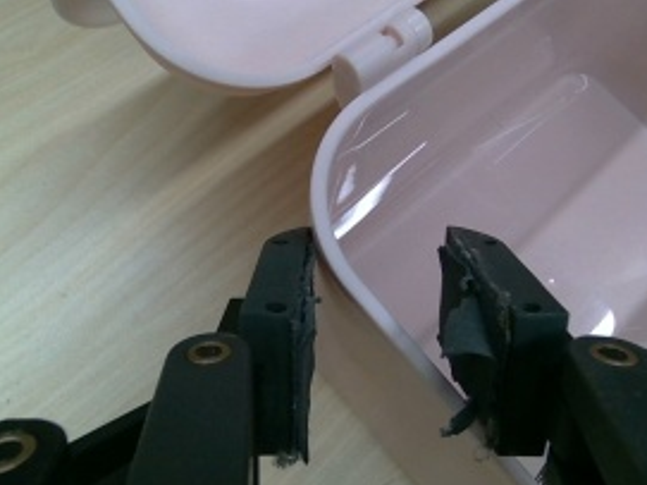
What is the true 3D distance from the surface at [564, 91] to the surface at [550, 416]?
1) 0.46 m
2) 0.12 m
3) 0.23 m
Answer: 3
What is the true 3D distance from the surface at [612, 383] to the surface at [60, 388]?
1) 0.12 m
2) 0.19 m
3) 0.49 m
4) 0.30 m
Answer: 2
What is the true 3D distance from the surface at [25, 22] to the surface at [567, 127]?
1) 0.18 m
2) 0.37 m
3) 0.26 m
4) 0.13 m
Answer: 3
